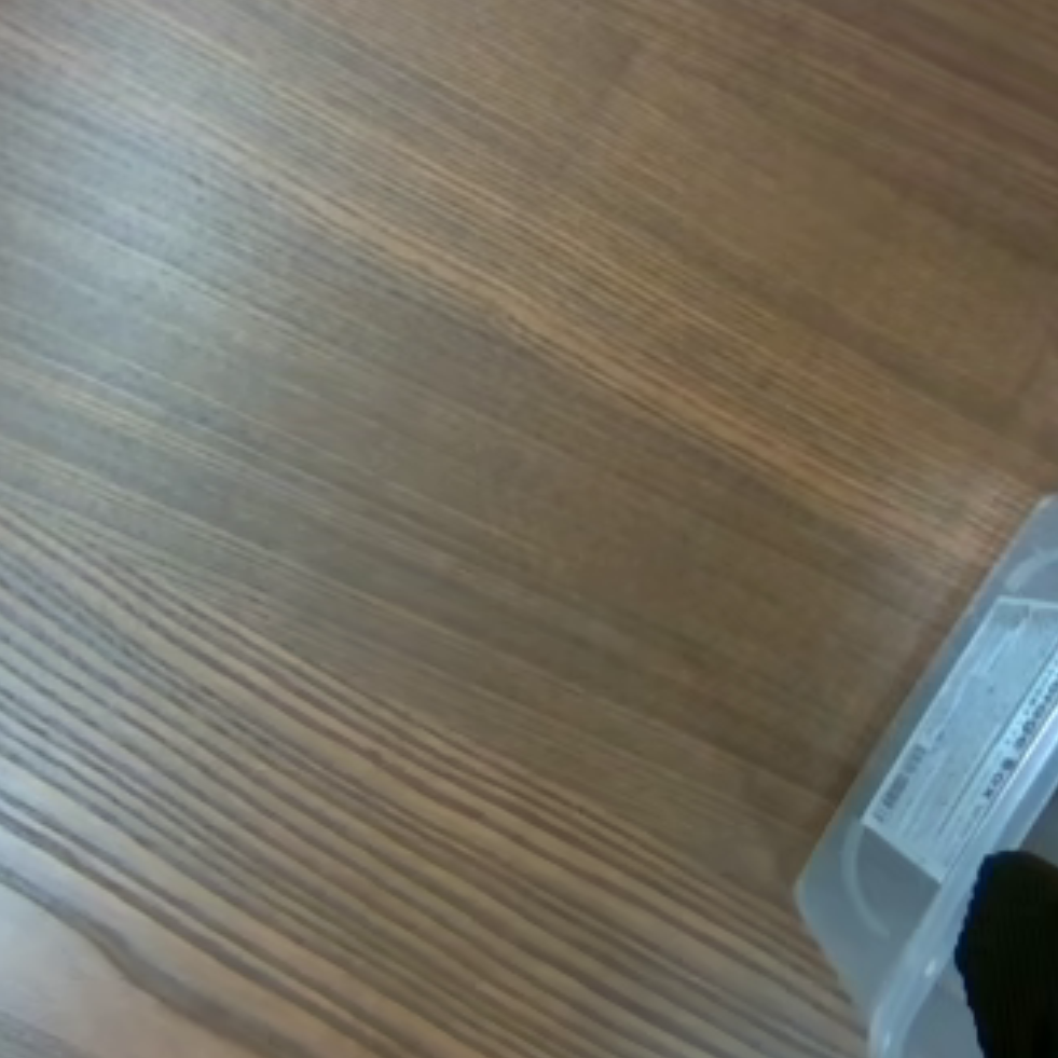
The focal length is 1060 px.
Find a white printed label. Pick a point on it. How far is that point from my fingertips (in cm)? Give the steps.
Where the fingertips would meet: pixel (466, 902), depth ≈ 9.5 cm
White printed label: pixel (1033, 642), depth ≈ 28.4 cm
Ahead = object depth - fingertip depth = 28.4 - 9.5 = 18.9 cm
Right of the fingertips ≈ 15.2 cm
Down from the fingertips ≈ -0.3 cm
Straight-line distance = sqrt(ahead^2 + right^2 + down^2) = sqrt(18.9^2 + 15.2^2 + (-0.3)^2) = 24.3 cm
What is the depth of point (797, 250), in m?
0.335
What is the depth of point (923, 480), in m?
0.339
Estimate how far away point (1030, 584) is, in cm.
30.6
